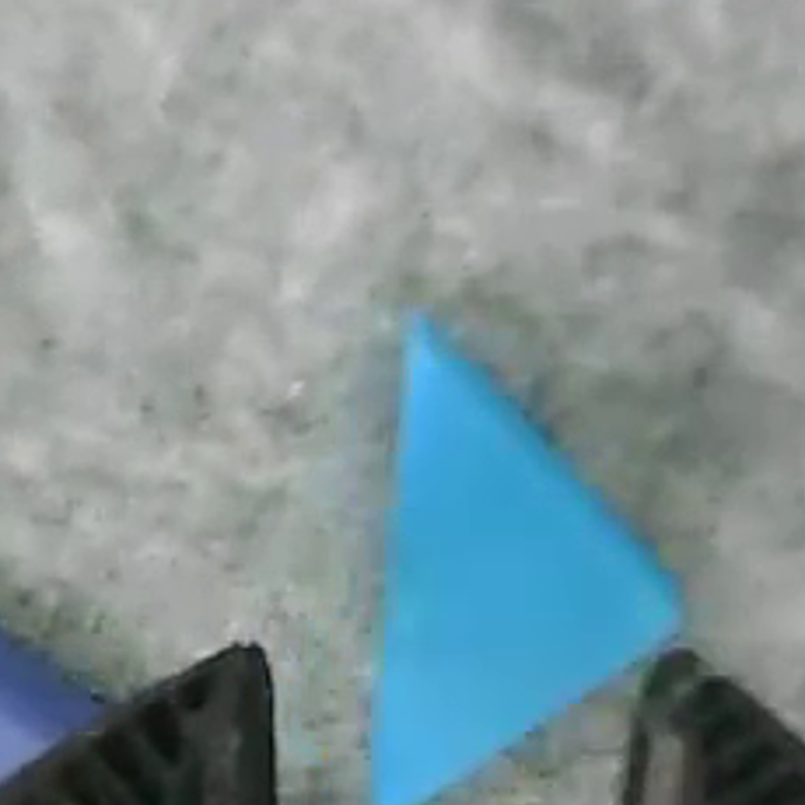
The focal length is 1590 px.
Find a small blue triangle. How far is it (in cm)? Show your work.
Location: (523, 593)
Edge pixels: (388, 569), (678, 594)
Size in the image = √((678 - 388)² + (594 - 569)²) = 291 px
Physical size ≈ 2.4 cm
Depth = focal length · physical size / size in the image = 1590 · 2.4 / 291 = 13.1 cm
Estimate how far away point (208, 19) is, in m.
0.12
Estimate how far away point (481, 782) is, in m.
0.14
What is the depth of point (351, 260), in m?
0.12
